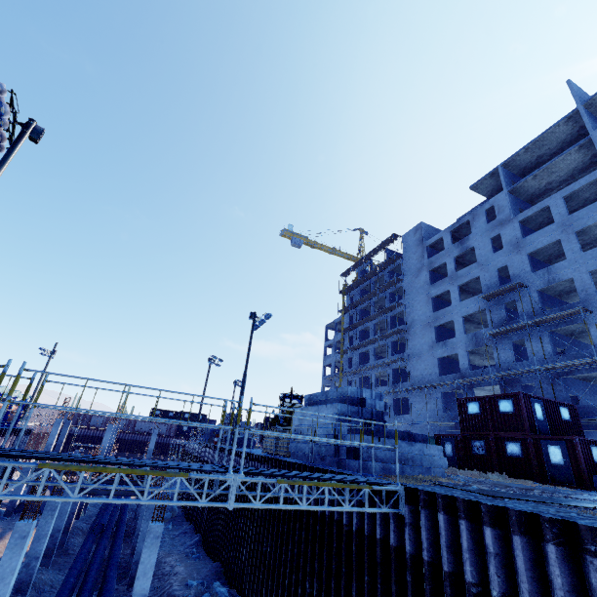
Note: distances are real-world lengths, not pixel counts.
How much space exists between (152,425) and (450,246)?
6384cm

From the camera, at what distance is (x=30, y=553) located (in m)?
15.5

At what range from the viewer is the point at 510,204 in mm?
34116

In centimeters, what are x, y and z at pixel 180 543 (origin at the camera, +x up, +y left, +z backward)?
(-1781, 853, -2258)

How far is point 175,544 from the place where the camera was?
22.5m

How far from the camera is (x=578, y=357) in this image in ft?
81.6

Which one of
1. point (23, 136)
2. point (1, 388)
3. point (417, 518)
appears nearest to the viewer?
point (417, 518)

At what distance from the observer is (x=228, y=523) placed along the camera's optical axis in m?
17.8

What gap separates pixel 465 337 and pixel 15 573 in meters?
37.6

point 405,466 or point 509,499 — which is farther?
point 405,466

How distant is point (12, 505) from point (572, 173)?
6030 centimetres

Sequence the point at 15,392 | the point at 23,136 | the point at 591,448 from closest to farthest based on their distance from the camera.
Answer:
the point at 23,136 < the point at 15,392 < the point at 591,448

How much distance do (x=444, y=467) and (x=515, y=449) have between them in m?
12.3

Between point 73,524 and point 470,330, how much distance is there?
46.0 metres

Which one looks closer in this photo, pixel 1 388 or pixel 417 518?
pixel 417 518

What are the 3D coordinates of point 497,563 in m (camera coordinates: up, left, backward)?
(-4.39, -3.29, -5.23)

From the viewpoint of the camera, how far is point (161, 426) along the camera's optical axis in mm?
64397

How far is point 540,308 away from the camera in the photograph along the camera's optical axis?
28364 millimetres

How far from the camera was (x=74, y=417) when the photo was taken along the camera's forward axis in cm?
5895

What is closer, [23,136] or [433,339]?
[23,136]

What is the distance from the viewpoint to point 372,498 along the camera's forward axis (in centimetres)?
827

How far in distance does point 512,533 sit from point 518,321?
30307 millimetres

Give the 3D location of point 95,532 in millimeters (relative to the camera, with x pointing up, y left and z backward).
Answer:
(-15845, 13792, -21022)
